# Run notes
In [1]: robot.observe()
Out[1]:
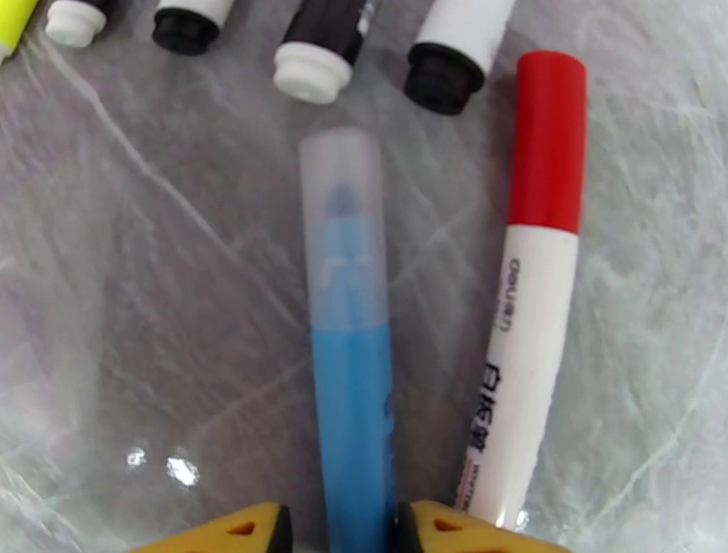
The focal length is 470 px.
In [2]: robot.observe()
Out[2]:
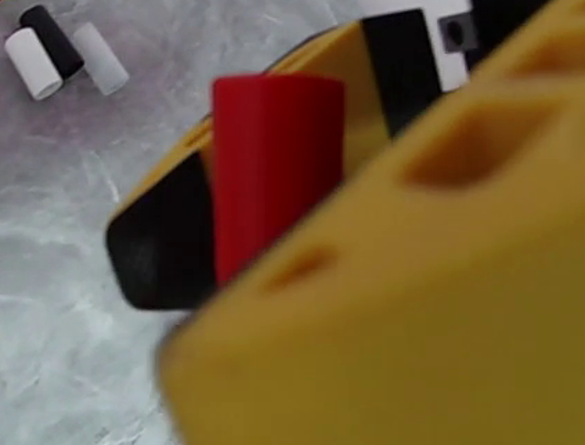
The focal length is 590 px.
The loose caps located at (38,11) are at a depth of 24 cm.
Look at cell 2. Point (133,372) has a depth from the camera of 23 cm.
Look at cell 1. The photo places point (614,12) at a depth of 10 cm.
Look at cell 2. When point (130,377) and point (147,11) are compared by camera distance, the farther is point (147,11).
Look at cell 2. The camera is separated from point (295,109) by 7 cm.
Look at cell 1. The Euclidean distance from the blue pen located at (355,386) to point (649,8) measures 14 cm.
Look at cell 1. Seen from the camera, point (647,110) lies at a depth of 10 cm.
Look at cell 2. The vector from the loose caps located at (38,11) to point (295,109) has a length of 22 cm.
